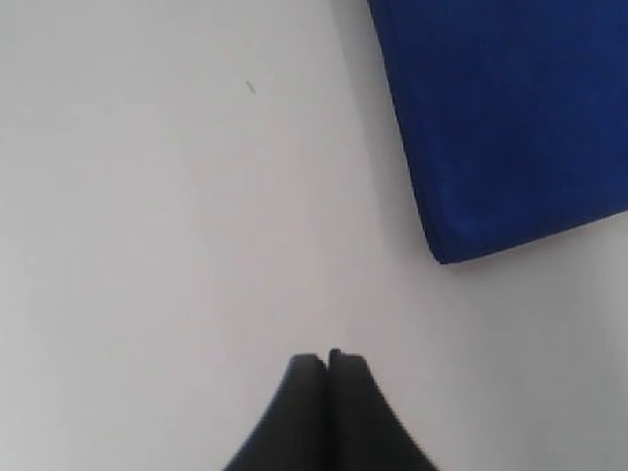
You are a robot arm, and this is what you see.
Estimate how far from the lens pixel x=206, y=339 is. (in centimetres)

27.4 cm

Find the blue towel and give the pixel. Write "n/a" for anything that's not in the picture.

x=563, y=80

